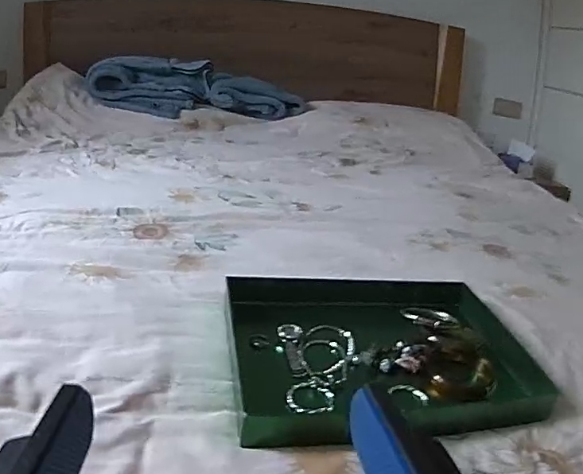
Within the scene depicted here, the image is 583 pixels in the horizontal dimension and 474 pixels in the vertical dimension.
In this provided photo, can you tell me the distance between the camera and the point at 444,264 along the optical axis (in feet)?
2.338

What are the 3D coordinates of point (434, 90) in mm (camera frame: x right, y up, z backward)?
(639, 640, -2024)

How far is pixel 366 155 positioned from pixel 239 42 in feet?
2.631

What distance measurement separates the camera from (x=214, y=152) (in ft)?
4.152

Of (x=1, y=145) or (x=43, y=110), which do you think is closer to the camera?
(x=1, y=145)

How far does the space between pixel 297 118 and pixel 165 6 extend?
73.2cm

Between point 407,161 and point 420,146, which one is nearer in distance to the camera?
point 407,161

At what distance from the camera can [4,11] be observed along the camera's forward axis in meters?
1.650

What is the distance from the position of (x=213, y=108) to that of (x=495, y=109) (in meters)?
1.394

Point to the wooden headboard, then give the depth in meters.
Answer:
(246, 40), 1.840 meters

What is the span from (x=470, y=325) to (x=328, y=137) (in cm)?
105.5

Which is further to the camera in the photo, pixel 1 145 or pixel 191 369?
pixel 1 145

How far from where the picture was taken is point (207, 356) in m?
0.438

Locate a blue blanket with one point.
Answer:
[183,88]

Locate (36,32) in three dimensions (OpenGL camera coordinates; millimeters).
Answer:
(-1006, 855, -1673)

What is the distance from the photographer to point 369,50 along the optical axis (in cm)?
192.7

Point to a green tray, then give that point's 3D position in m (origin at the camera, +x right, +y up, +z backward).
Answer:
(254, 434), at (-0.024, -0.144, -0.338)

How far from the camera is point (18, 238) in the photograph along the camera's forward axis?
0.633 meters

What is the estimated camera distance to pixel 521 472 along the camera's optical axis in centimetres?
33.7

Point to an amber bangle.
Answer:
(461, 374)

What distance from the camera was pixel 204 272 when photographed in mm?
602
